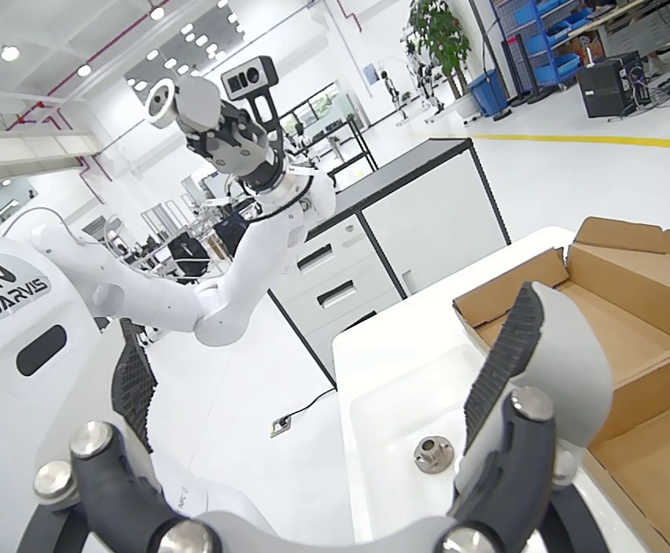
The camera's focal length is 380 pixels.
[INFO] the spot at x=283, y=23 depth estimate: 6.02 m
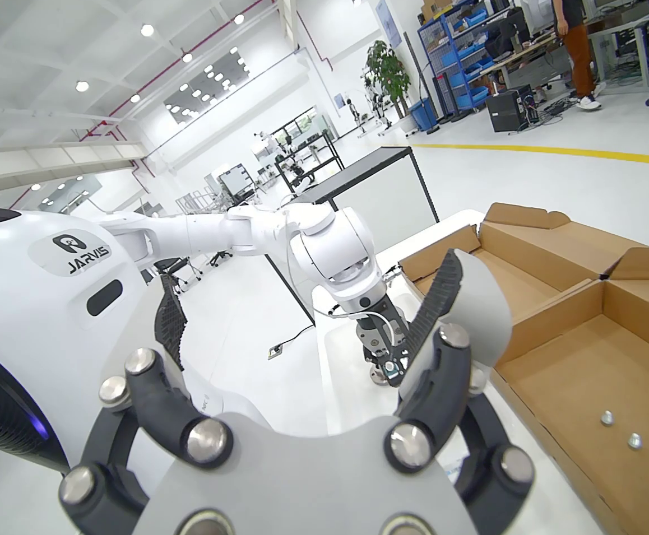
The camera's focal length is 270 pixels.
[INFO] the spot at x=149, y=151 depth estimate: 5.92 m
